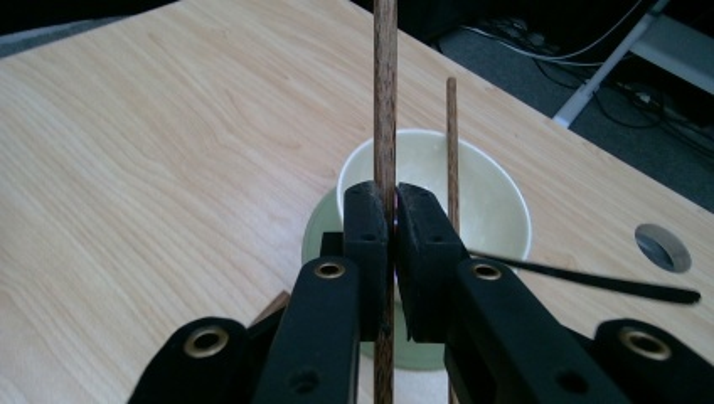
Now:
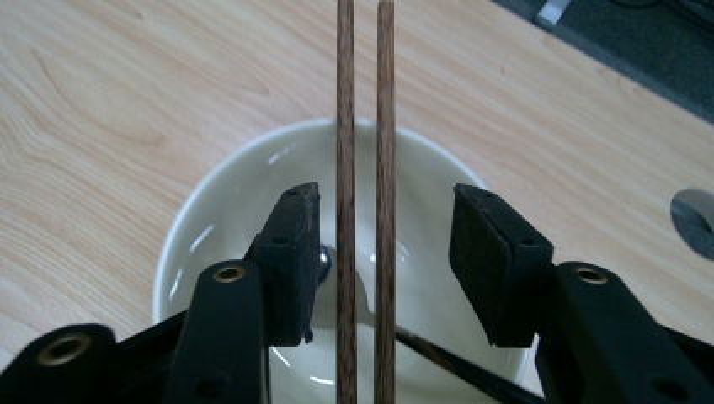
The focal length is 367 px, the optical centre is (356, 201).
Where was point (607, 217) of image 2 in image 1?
[588, 232]
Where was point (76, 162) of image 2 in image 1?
[248, 152]
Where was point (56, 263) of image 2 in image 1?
[236, 204]
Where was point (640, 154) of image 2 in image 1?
[613, 197]
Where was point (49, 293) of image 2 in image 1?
[232, 220]
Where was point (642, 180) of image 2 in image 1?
[614, 213]
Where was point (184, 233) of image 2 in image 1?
[348, 170]
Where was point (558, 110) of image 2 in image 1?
[554, 163]
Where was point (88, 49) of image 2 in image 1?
[256, 92]
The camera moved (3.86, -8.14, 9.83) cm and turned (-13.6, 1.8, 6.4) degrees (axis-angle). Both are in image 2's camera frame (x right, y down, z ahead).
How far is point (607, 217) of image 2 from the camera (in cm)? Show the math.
Match in image 1: (588, 232)
Lens distortion: small
With the camera's turn undone = (588, 232) rotated by (13.6, -1.8, -6.4) degrees = (573, 119)
Disparity in y = 119 - 217 = -98 px
Pixels from centre = 119 - 201 = -82 px
Depth = (focal length * move down - pixels from centre * move ahead) / disparity = (367 * (-8.14) - (-82) * 9.83) / (-98) = (-2987.38 - (-806.06)) / (-98) = -2181.32 / (-98) = 22.3 cm
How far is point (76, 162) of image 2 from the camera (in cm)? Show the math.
Match in image 1: (248, 152)
Lens distortion: small
With the camera's turn undone = (248, 152) rotated by (13.6, -1.8, -6.4) degrees = (218, 72)
Disparity in x = 218 - 76 = 142 px
Pixels from centre = 218 - 356 = -138 px
Depth = (focal length * move right - pixels from centre * move ahead) / disparity = (367 * 3.86 - (-138) * 9.83) / 142 = (1416.62 - (-1356.54)) / 142 = 2773.16 / 142 = 19.5 cm
